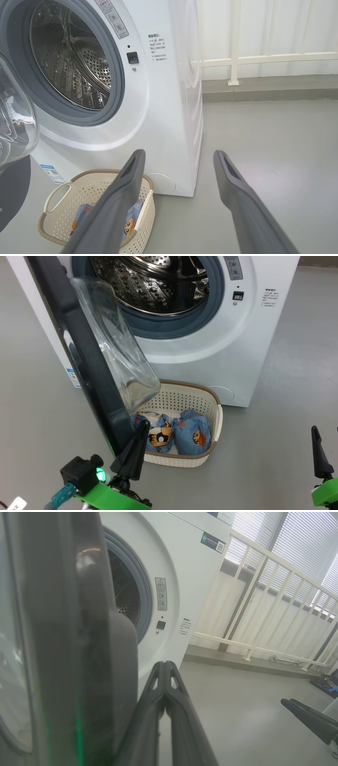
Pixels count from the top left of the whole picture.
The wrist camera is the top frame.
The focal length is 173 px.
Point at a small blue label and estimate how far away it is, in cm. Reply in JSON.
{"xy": [51, 172], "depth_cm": 67.2}
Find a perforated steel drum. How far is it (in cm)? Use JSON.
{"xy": [68, 64], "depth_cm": 71.8}
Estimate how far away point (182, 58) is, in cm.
36.5
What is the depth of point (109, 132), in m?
0.500
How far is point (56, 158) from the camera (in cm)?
60.5
